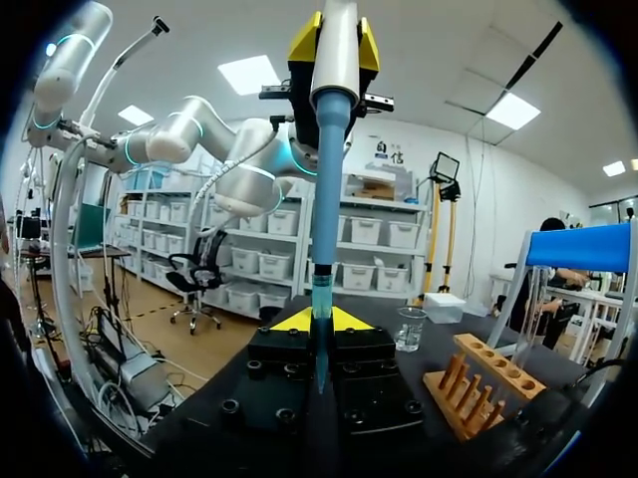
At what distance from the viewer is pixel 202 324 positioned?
1.677m

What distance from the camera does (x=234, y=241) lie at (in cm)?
244.5

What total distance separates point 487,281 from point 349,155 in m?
2.486

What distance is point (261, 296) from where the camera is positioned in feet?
6.477

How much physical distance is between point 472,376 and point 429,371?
8.5 cm

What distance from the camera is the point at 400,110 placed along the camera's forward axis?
2166mm

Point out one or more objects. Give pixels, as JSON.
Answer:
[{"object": "glass beaker", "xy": [410, 329]}, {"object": "rack", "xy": [485, 383]}]

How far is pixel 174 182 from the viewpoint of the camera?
2209 millimetres

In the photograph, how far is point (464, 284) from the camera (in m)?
2.153

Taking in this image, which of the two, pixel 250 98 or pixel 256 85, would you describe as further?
pixel 250 98

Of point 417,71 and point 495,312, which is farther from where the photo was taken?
point 495,312

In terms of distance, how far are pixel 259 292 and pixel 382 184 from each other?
169.1 cm

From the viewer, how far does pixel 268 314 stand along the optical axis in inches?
70.89

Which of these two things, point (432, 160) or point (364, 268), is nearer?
point (364, 268)

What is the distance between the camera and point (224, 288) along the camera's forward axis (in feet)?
6.505

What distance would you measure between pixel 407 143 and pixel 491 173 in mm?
1387

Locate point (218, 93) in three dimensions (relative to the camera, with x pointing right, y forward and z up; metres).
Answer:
(-1.353, 2.033, 1.810)

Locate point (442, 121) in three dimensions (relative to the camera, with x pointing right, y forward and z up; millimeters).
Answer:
(1560, 2162, 1455)
